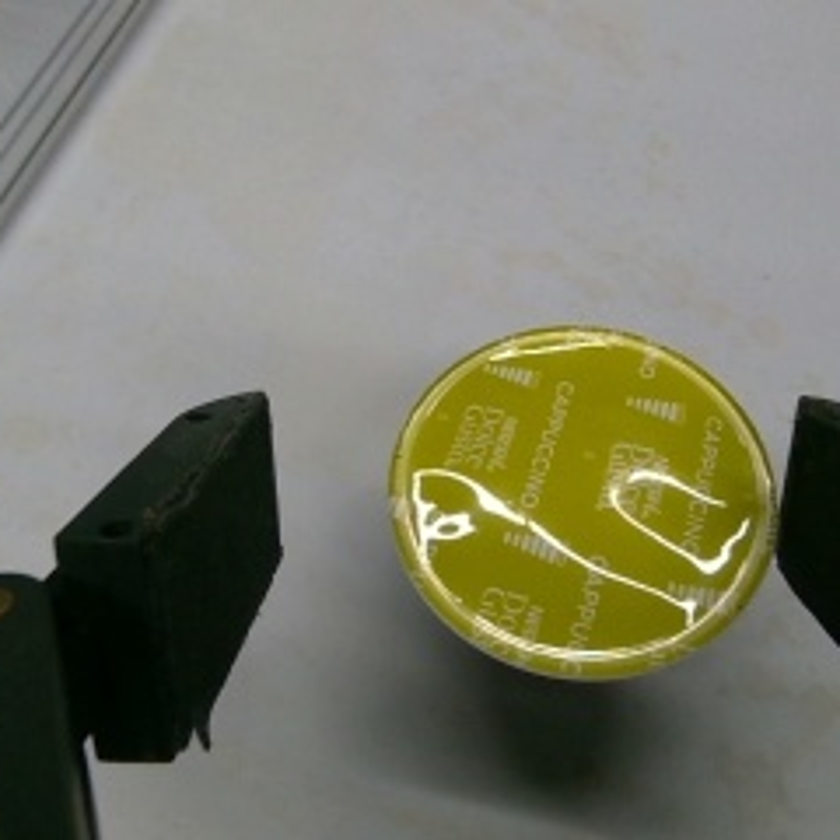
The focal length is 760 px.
Hey, how wide's the yellow foil-topped coffee capsule?
45 millimetres
Camera distance of the yellow foil-topped coffee capsule?
101 millimetres
